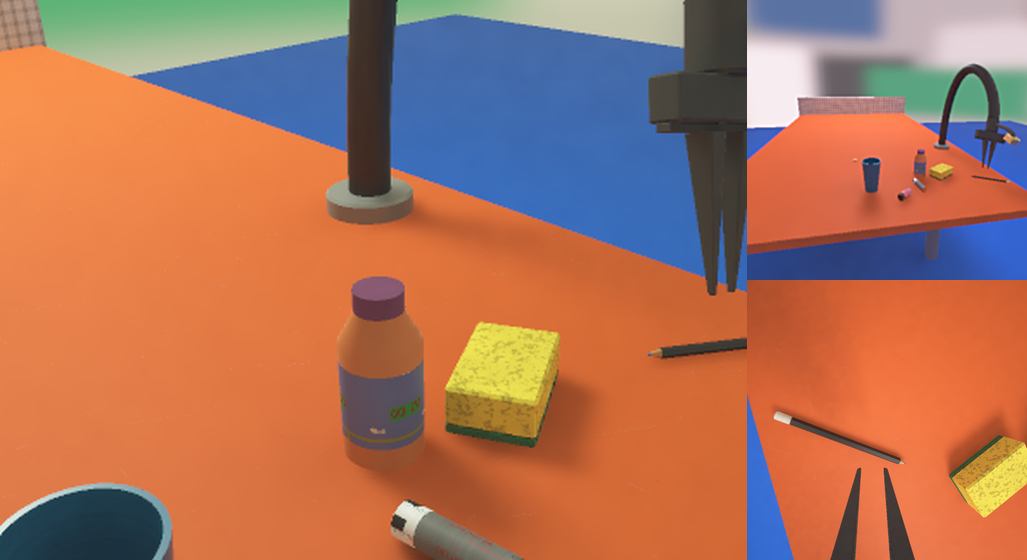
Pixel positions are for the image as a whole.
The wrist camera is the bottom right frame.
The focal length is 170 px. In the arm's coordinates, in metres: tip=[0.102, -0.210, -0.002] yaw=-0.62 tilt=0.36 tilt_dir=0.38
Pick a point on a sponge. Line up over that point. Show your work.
Sponge: at (994, 474)
Spot straight below the gripper: (864, 452)
Error right in the picture ≈ 0.146 m
Error up in the picture ≈ -0.029 m
Picture right, in the arm's axes = (cos(yaw), sin(yaw)) = (cos(-0.62), sin(-0.62)) = (0.814, -0.581)
Picture up, in the arm's axes = (-sin(yaw), cos(yaw)) = (0.581, 0.814)
Move = error right × picture right + error up × picture up = 0.146 × (0.814, -0.581) + (-0.029) × (0.581, 0.814) = (0.102, -0.108) m
New position = tip + move = (0.102, -0.210) + (0.102, -0.108) = (0.204, -0.318) m
Distance to move = √(0.102² + (-0.108)²) = 0.149 m
Lined up before moving (within 0.02 m)? 0.149 ≥ 0.02, so no
